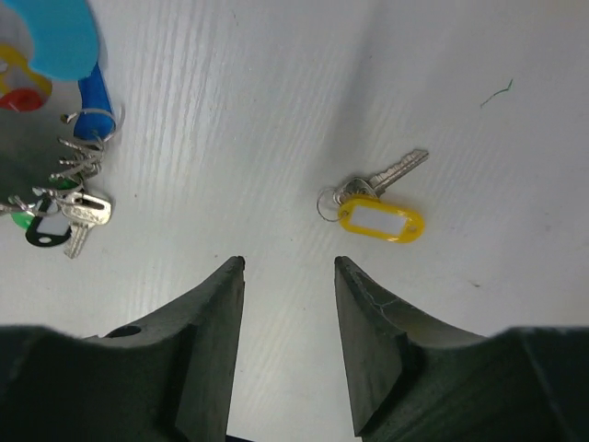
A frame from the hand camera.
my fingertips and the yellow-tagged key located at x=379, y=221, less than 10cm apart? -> yes
